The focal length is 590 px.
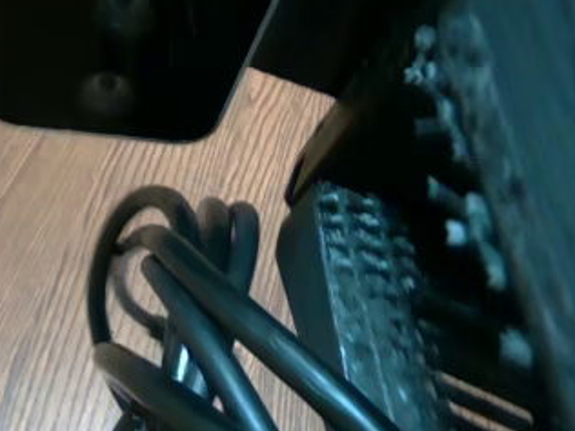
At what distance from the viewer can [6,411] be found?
16.17 inches

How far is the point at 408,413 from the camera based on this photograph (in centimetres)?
8.5

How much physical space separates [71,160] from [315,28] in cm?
52.5

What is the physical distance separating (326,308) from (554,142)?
0.044 m

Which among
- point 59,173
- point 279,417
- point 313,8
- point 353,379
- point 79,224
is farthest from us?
point 59,173

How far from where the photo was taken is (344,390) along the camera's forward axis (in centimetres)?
7.6

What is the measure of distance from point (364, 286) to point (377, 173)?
2.0 centimetres

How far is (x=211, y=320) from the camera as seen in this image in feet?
0.287

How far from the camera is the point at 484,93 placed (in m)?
0.064

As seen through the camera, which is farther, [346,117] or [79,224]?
[79,224]

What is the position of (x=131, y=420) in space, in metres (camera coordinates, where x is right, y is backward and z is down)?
(-0.022, -0.081, 0.029)

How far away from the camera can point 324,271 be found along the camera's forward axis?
91 mm

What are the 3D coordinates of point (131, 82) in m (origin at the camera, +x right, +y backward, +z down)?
(-0.026, -0.094, -0.022)

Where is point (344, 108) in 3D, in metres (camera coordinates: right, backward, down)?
(0.009, -0.104, -0.018)

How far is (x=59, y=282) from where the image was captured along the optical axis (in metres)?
0.487

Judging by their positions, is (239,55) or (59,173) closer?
(239,55)

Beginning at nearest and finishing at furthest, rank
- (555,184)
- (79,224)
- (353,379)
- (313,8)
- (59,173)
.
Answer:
(555,184) → (353,379) → (313,8) → (79,224) → (59,173)

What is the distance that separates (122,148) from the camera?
1.967 ft

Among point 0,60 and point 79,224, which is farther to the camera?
point 79,224

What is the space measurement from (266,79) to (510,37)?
25.38 inches

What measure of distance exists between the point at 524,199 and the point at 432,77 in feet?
0.079

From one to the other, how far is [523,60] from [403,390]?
48 millimetres

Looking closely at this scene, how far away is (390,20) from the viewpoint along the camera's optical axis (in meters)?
0.100
